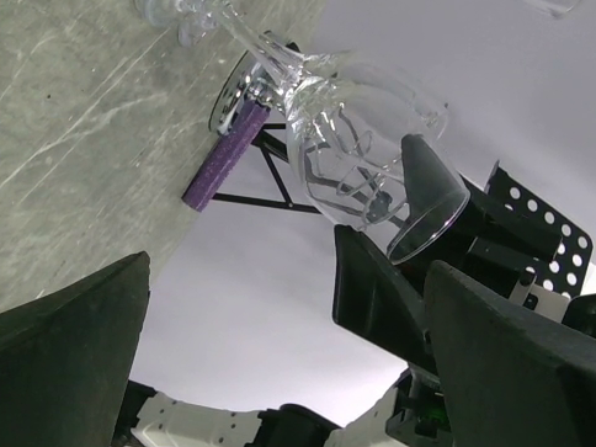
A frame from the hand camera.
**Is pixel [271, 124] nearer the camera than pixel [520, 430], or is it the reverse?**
pixel [520, 430]

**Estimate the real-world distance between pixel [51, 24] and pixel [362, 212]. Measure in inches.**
6.7 inches

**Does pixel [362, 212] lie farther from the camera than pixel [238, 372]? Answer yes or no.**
no

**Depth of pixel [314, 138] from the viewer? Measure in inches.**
10.2 inches

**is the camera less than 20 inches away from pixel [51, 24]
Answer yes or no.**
yes

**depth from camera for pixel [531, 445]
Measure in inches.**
3.0 inches

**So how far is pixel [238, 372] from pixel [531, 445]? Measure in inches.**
40.1 inches

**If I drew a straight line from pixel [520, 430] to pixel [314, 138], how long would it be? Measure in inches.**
7.8 inches

